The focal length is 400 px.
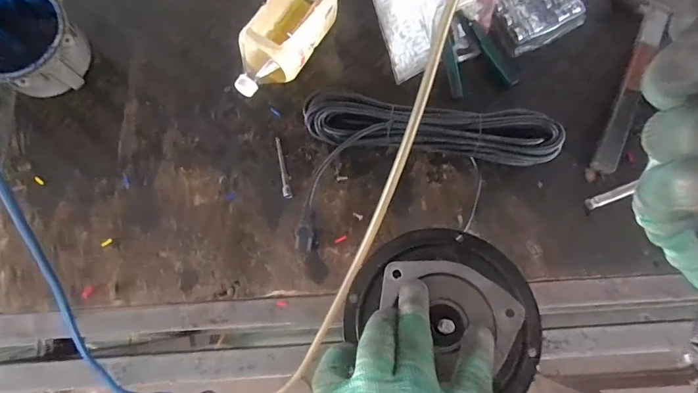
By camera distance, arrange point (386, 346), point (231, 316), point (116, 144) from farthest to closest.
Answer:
1. point (116, 144)
2. point (231, 316)
3. point (386, 346)

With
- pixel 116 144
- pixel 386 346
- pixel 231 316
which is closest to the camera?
pixel 386 346

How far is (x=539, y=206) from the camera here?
606 mm

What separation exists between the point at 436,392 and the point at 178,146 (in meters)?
0.542

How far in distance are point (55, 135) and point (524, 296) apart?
2.277 feet

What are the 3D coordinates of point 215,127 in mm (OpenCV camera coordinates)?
(-211, -110, 634)

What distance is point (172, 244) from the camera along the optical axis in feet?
1.917

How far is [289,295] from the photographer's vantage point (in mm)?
564

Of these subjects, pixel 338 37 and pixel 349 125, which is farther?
pixel 338 37

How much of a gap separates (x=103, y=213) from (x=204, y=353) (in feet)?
0.844

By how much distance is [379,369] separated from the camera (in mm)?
228

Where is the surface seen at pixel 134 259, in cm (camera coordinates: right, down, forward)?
(-30.7, 9.0, 57.4)

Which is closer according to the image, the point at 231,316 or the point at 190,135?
the point at 231,316

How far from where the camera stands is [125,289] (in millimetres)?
561

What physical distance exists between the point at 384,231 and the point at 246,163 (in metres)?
0.235

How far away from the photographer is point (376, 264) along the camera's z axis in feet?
1.036

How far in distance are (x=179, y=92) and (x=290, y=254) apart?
0.323 meters

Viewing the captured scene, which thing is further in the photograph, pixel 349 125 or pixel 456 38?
pixel 456 38

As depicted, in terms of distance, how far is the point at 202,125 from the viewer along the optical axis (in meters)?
0.636

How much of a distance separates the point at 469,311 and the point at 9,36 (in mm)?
771

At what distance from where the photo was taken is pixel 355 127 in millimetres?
579

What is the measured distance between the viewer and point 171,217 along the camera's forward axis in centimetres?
59.6

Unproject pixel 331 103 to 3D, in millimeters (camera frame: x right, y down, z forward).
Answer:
(-26, -137, 593)
